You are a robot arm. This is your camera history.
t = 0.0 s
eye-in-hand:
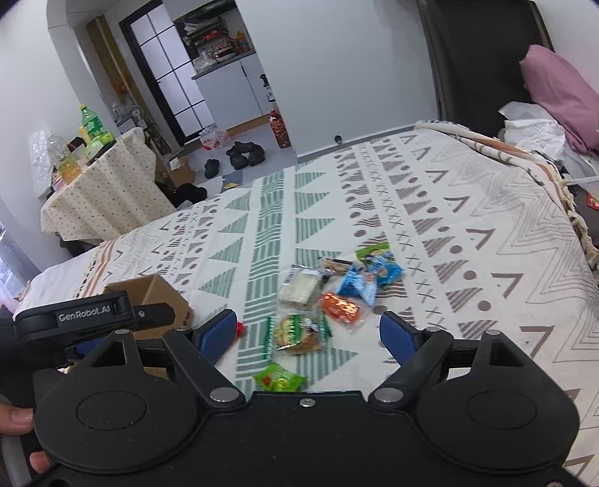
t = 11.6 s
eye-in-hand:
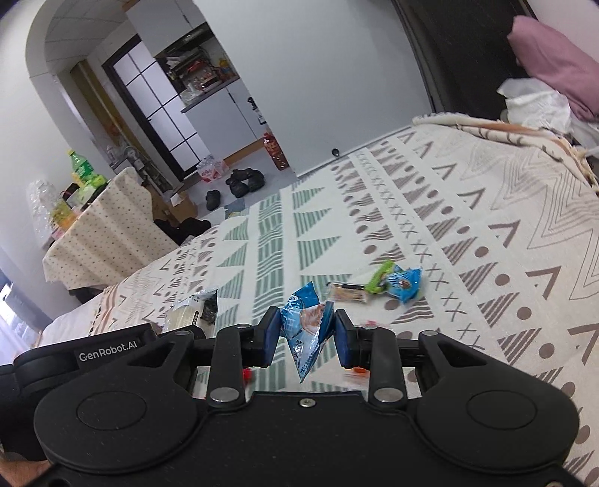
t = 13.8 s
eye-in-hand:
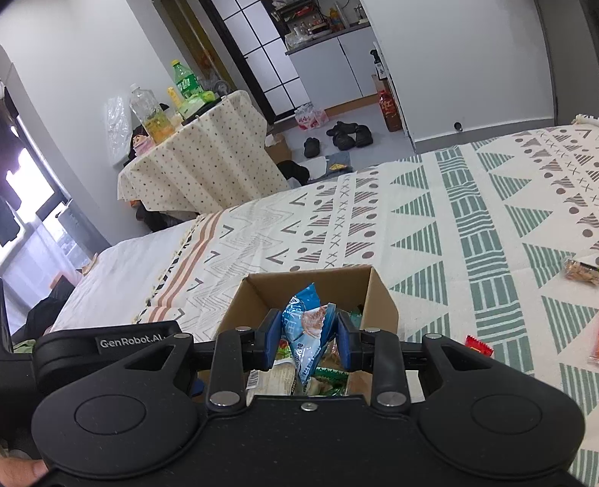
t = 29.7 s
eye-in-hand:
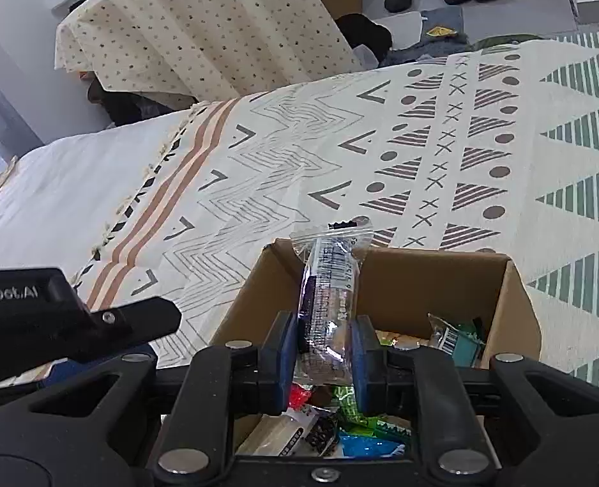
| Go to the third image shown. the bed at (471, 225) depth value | 34.2 centimeters |
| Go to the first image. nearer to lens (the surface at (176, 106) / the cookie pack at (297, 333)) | the cookie pack at (297, 333) |
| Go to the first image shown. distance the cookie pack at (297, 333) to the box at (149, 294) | 20.2 centimeters |
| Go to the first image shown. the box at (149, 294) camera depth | 32.8 centimeters |
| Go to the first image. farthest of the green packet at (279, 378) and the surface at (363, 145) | the surface at (363, 145) |
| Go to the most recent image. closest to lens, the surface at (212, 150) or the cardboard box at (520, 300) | the cardboard box at (520, 300) |
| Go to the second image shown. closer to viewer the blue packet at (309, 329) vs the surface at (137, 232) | the blue packet at (309, 329) |
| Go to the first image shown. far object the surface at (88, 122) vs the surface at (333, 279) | the surface at (88, 122) |
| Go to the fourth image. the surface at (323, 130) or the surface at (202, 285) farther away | the surface at (323, 130) |
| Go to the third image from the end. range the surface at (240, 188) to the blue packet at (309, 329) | 190.3 centimeters |
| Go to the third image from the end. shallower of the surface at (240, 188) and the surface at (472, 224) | the surface at (472, 224) |
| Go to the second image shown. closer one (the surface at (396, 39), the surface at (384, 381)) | the surface at (384, 381) |
